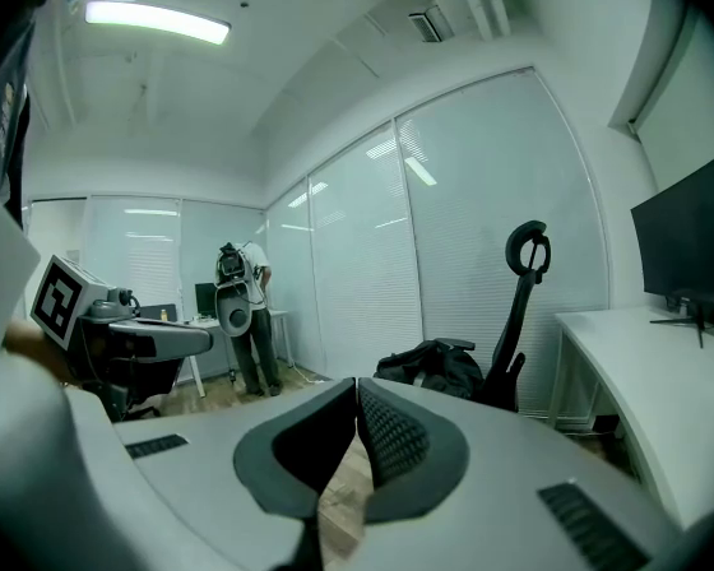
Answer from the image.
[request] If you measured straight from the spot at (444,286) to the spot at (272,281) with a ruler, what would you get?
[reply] 2.62 m.
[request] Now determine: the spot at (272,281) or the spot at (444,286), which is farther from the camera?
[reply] The spot at (272,281).
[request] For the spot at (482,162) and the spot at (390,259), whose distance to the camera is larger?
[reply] The spot at (390,259).
